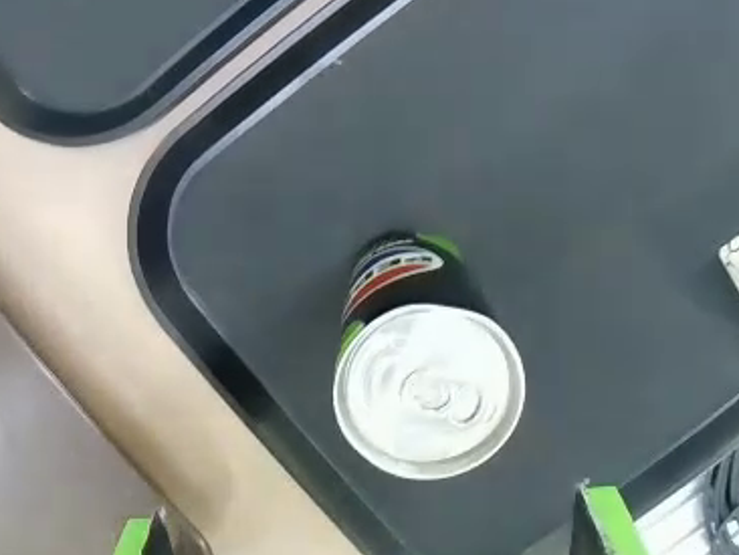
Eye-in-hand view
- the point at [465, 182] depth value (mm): 297
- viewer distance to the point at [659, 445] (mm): 325
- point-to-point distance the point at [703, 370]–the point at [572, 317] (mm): 73
